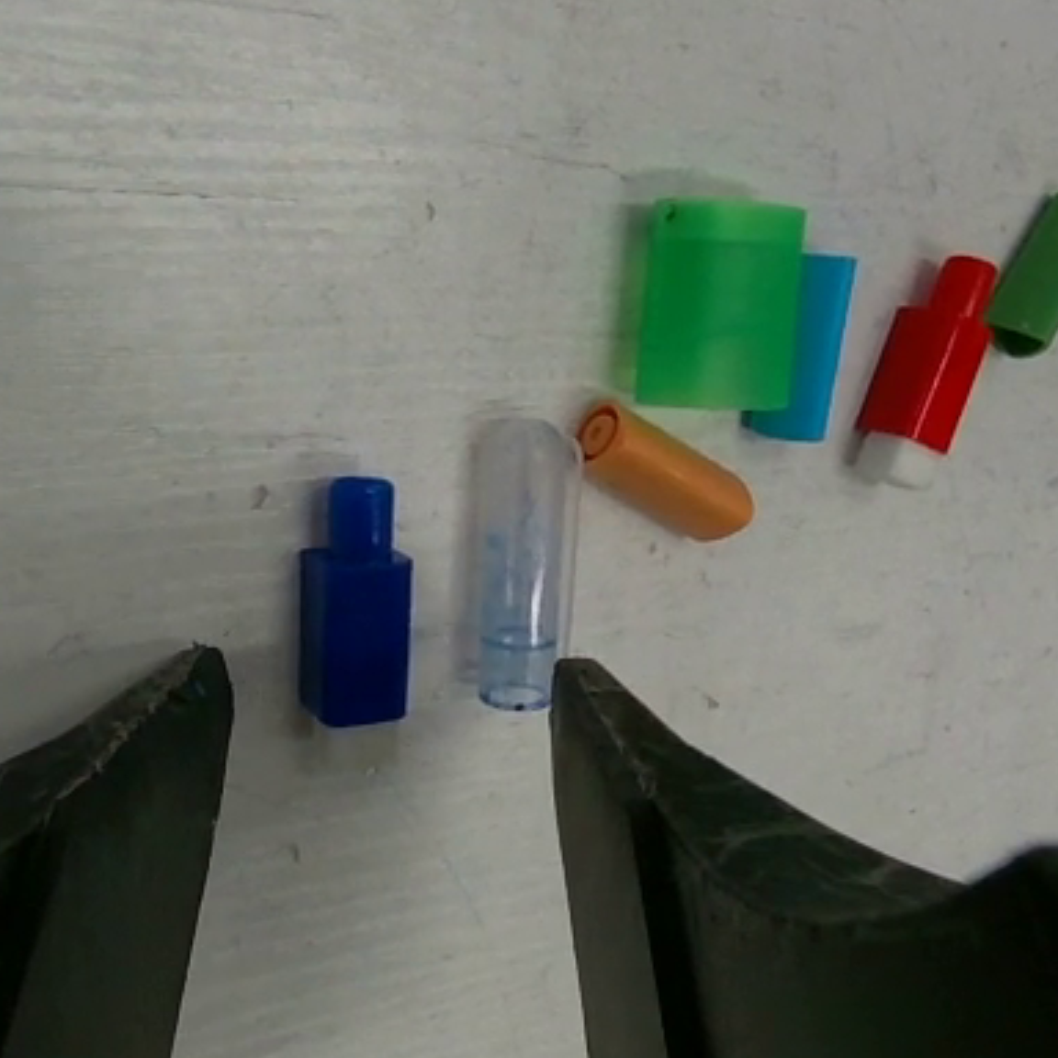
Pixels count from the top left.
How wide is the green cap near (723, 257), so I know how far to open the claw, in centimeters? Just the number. 2.4
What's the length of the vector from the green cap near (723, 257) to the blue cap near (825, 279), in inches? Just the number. 1.0
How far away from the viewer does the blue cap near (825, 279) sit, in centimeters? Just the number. 17.3
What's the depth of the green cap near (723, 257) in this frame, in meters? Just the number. 0.158
